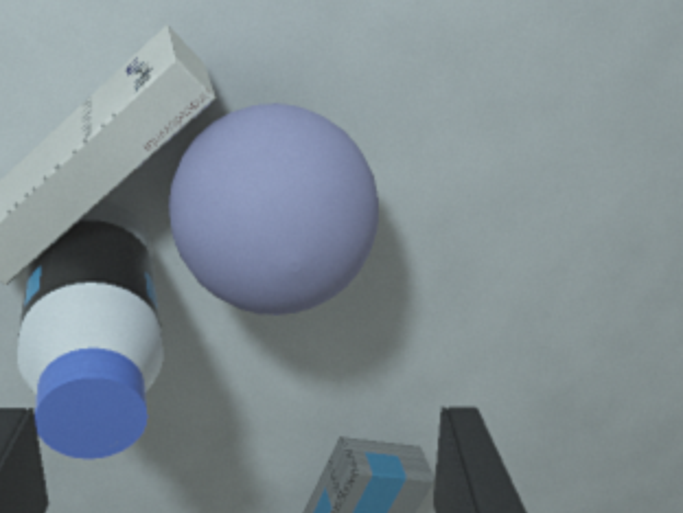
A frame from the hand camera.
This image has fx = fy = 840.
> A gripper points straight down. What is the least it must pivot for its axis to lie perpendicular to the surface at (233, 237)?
~35 deg.
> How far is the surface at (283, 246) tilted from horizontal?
~12 deg.
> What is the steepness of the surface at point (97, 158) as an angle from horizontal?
~0 deg.
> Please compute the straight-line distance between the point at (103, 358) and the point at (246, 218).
~5.5 cm.
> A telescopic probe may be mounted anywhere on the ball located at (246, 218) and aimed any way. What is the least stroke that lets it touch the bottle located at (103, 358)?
~1.3 cm.
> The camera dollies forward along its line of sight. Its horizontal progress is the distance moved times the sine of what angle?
~35 deg.
